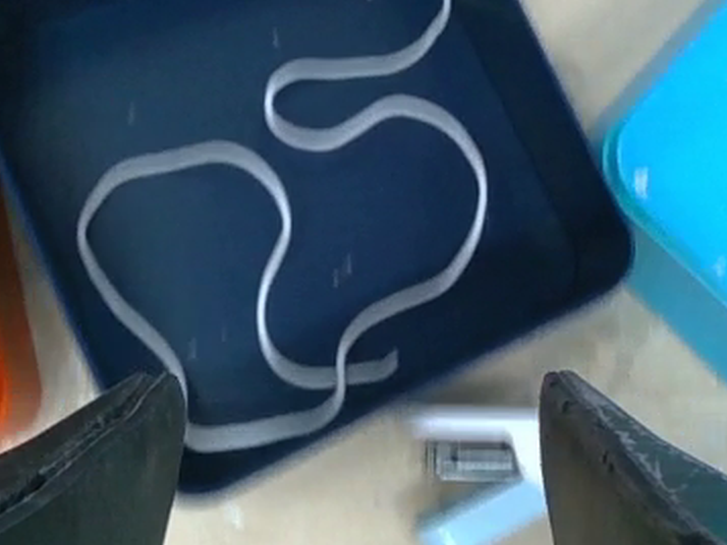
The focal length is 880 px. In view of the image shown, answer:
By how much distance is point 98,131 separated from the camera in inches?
13.07

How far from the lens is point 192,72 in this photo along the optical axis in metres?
0.340

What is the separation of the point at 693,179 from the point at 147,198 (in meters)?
0.226

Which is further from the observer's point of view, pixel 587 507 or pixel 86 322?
pixel 86 322

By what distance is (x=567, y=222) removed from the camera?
349mm

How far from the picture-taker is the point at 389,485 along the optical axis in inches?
13.25

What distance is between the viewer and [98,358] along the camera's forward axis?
1.038 feet

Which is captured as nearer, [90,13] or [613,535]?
[613,535]

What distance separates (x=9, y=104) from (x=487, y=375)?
0.680 feet

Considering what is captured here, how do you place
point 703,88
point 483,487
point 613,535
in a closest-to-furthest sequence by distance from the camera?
point 613,535 → point 483,487 → point 703,88

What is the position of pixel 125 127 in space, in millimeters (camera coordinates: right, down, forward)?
(-90, -55, 334)

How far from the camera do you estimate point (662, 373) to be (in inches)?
14.14

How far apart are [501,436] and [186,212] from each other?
144mm

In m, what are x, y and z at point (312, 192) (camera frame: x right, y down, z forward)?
(-0.019, -0.032, 0.343)

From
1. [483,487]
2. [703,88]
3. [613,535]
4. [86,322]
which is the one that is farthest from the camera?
[703,88]

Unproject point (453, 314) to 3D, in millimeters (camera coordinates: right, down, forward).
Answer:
(36, 16, 345)

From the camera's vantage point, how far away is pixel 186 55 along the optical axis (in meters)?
0.340

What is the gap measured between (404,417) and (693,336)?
12.3cm

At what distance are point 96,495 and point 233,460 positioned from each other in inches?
8.59

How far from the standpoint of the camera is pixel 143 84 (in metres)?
0.337

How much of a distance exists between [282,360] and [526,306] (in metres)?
0.100

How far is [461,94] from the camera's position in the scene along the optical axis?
35.6cm

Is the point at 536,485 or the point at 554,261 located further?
the point at 554,261
